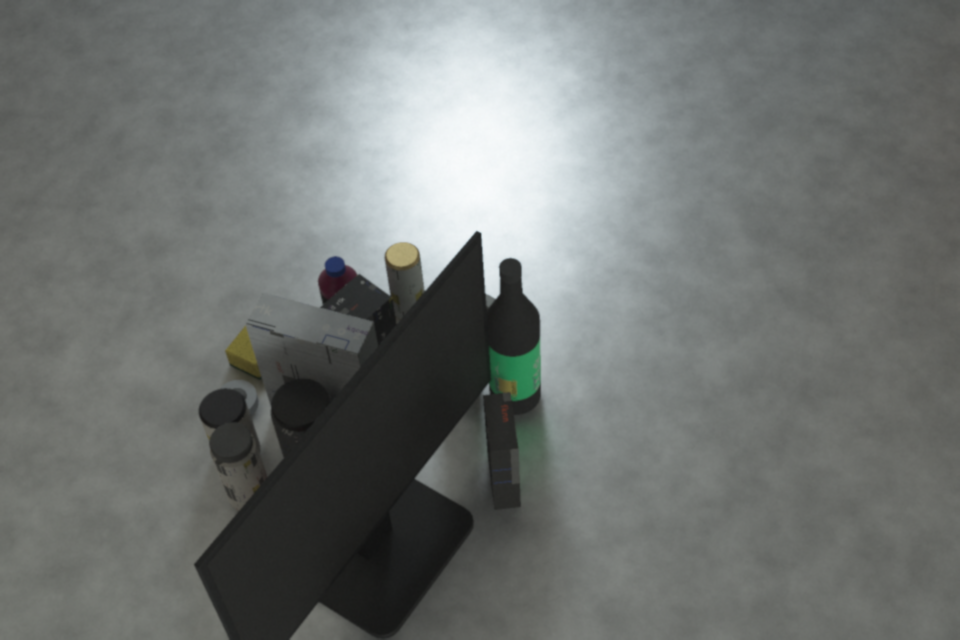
Tell me the distance between the camera and the can at x=404, y=276.
(A) 6.6 feet
(B) 3.8 feet
A
Checking: how far is the jar at x=237, y=462 from my camera right now?
(A) 9.9 feet
(B) 6.0 feet
(C) 3.6 feet
B
Quick one: the box at x=502, y=450 or the spot at x=693, y=212, which is farther out from the camera?
(A) the box at x=502, y=450
(B) the spot at x=693, y=212
B
Say how far the jar at x=237, y=462 is from the spot at x=366, y=631.
(A) 0.6 feet
(B) 0.3 feet
(C) 0.4 feet
(D) 0.9 feet
D
The bottle at x=514, y=341 is how far from the camera?
(A) 3.3 feet
(B) 6.1 feet
B
Do you think the spot at x=582, y=157 or the spot at x=366, y=631 is closer to the camera?
(A) the spot at x=582, y=157
(B) the spot at x=366, y=631
B
